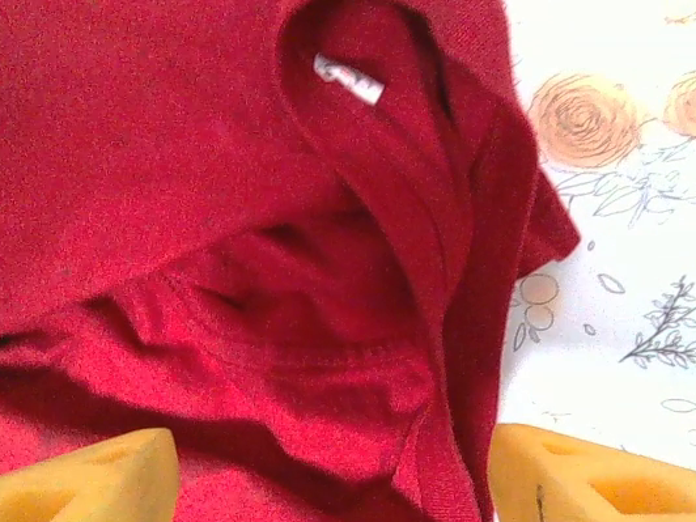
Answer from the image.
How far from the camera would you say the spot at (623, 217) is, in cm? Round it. 18 centimeters
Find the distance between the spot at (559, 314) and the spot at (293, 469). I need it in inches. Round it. 4 inches
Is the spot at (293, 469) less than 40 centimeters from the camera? Yes
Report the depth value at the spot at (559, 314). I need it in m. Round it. 0.18 meters
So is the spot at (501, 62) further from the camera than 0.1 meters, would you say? Yes
